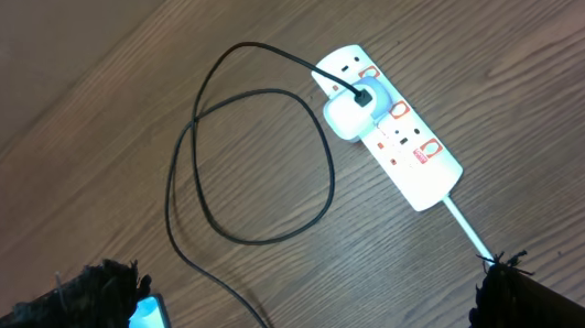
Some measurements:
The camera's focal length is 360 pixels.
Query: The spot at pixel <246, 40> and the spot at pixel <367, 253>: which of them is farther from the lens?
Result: The farther one is the spot at pixel <246, 40>.
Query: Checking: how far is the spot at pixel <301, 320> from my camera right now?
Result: Roughly 425 millimeters from the viewpoint.
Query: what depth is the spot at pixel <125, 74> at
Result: Its depth is about 559 millimeters.
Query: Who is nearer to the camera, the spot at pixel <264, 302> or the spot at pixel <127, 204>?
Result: The closer one is the spot at pixel <264, 302>.
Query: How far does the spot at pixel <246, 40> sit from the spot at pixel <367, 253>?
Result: The distance is about 321 millimeters.
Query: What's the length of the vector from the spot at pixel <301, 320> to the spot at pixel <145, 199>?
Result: 273 millimeters or so.
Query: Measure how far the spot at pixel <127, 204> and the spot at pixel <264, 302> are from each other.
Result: Looks like 249 millimeters.
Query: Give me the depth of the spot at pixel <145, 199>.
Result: It's 521 millimeters away.
